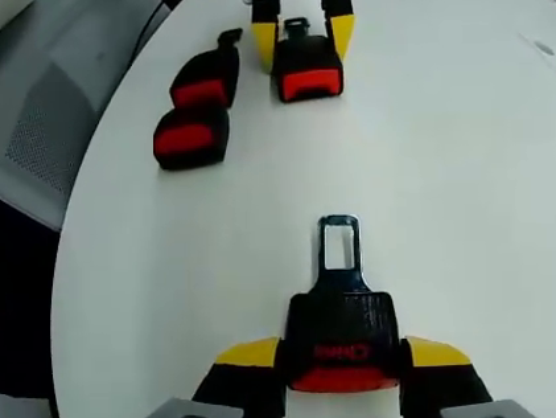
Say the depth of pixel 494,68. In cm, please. Approximately 21.8 cm.
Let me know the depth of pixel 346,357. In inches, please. Estimated at 4.0 in.
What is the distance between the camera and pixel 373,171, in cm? Roughly 17.6 cm from the viewpoint.
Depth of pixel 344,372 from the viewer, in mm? Close to 101 mm.
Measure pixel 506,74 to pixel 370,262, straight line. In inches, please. 11.2 in or so.
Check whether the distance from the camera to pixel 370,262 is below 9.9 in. yes
